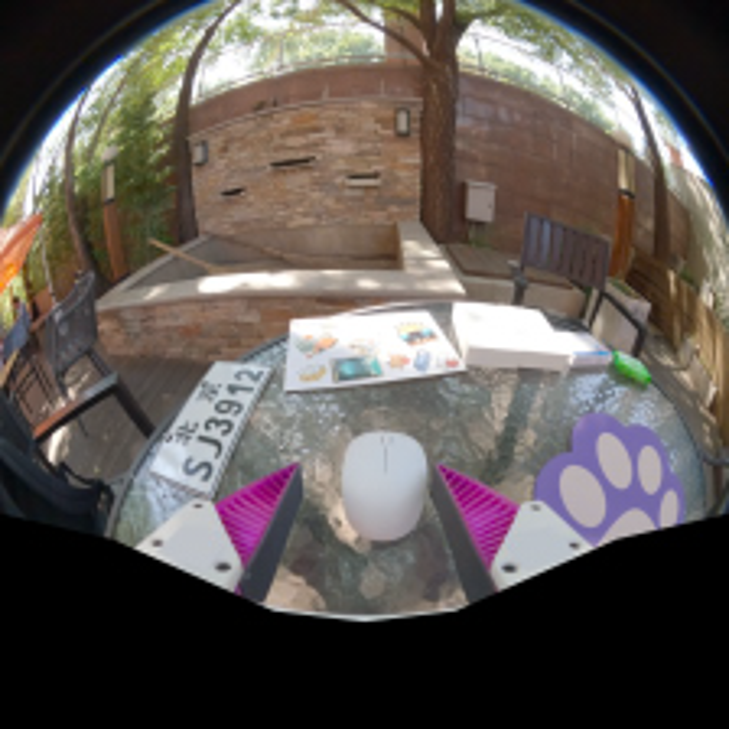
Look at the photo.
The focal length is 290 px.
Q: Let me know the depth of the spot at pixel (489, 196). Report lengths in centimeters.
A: 244.4
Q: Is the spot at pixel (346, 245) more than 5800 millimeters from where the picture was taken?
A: no
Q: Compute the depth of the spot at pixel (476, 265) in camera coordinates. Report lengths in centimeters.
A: 206.5
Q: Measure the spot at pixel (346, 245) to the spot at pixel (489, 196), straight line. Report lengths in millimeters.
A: 1663
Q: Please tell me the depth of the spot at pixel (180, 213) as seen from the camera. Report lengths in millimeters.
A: 2554
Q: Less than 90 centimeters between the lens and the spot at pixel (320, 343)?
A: yes
